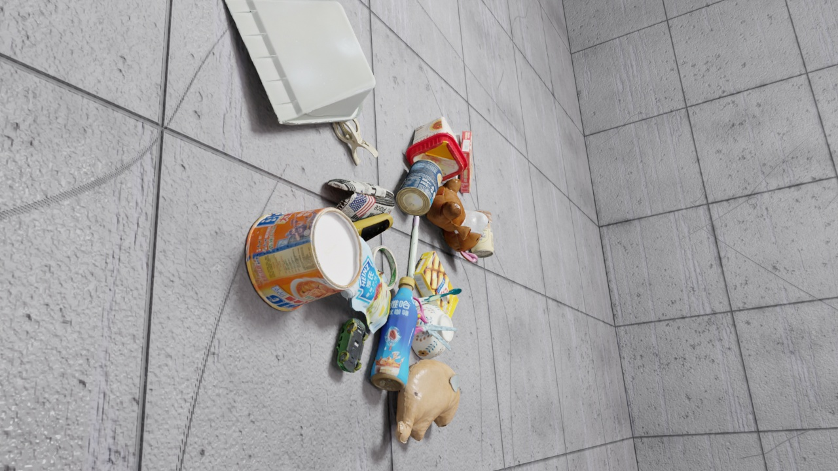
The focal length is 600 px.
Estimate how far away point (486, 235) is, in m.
1.521
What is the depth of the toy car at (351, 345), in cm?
98.5
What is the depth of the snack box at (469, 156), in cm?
152.1
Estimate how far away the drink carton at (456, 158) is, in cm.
148.6
